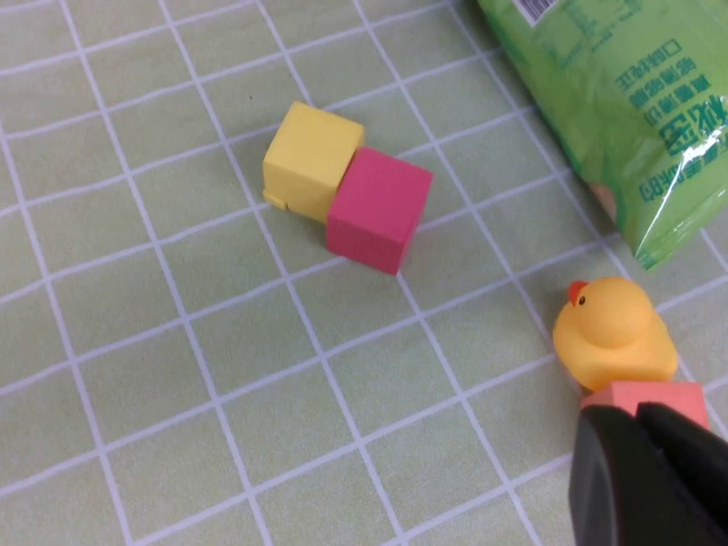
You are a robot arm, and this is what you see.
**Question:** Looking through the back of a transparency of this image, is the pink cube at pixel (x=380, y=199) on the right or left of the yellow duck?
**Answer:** right

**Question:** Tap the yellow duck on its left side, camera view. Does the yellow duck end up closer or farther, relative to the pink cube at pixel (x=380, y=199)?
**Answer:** farther

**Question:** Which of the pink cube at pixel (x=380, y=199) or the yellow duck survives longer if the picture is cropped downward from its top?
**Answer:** the yellow duck

